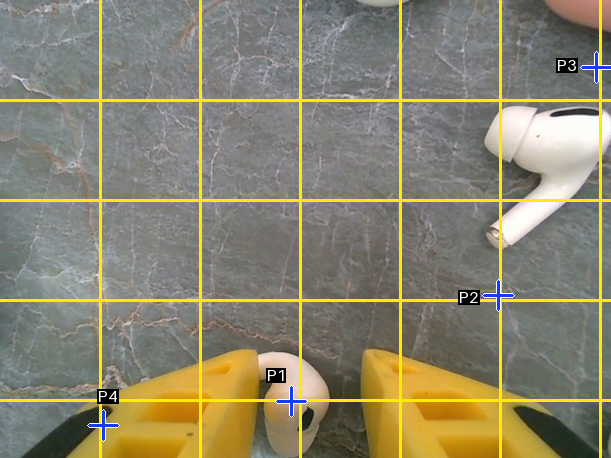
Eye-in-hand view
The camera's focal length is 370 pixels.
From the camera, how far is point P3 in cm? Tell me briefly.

Close to 8.5 cm.

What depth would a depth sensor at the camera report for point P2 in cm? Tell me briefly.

8.7 cm.

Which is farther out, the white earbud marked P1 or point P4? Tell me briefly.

The white earbud marked P1 is the more distant one.

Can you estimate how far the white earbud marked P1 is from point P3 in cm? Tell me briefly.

I get 10.3 cm.

